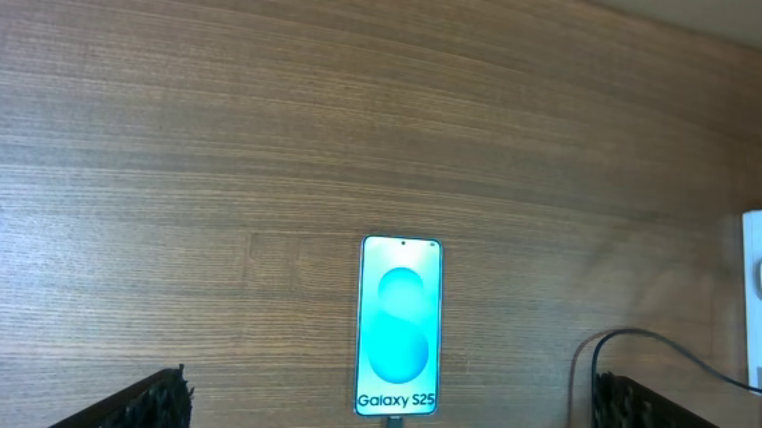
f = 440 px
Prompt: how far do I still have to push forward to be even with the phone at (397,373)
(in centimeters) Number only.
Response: 20.0

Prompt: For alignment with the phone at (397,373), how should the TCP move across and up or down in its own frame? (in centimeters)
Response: left by 0.2 / down by 18.1

